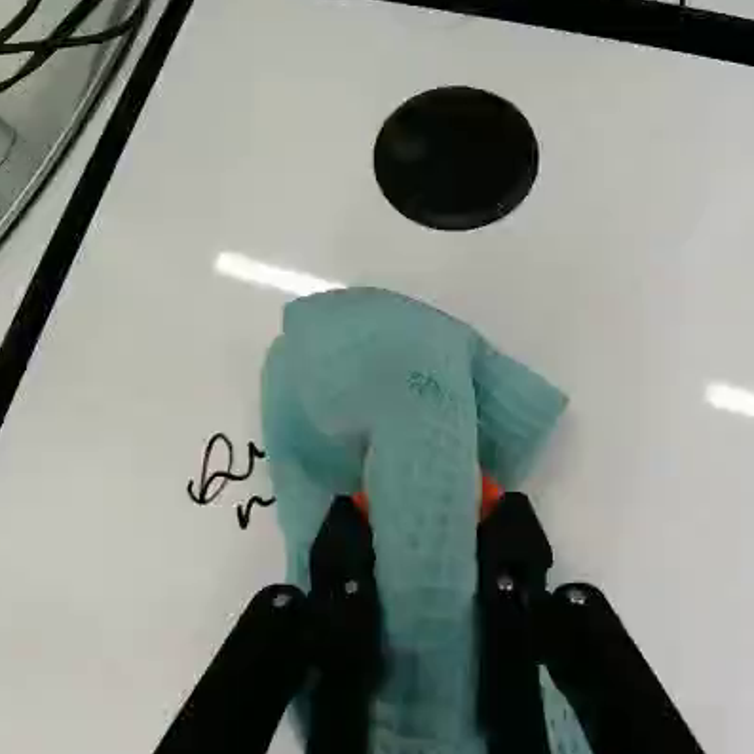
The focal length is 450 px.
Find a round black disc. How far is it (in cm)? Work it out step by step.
Position in the image: (454, 152)
Opposite edges: (375, 158), (538, 158)
Apparent size = 538 - 375 = 163 px
Real size ≈ 8.9 cm
Distance = focal length × real size / apparent size = 450 × 8.9 / 163 = 24.6 cm
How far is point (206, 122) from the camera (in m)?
0.258
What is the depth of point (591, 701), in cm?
10.8
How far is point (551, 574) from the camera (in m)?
0.204
